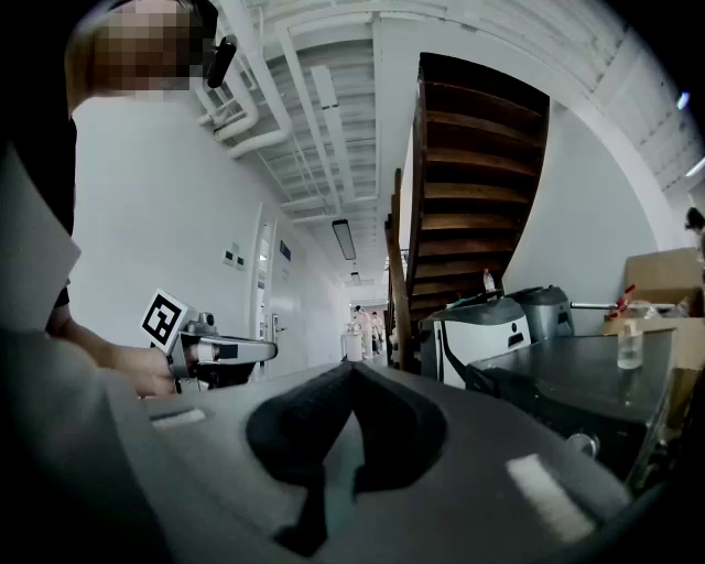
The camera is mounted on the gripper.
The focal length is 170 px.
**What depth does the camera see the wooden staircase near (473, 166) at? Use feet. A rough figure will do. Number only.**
3

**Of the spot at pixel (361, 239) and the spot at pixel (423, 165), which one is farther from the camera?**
spot at pixel (361, 239)

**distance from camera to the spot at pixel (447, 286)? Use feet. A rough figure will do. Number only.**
6

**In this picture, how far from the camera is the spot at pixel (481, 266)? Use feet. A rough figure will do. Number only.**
6

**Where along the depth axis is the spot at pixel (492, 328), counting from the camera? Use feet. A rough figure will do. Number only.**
2

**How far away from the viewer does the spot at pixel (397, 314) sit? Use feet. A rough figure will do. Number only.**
6

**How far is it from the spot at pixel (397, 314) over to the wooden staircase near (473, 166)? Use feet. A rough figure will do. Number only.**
5

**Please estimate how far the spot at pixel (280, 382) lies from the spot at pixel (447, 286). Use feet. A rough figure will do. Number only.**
7

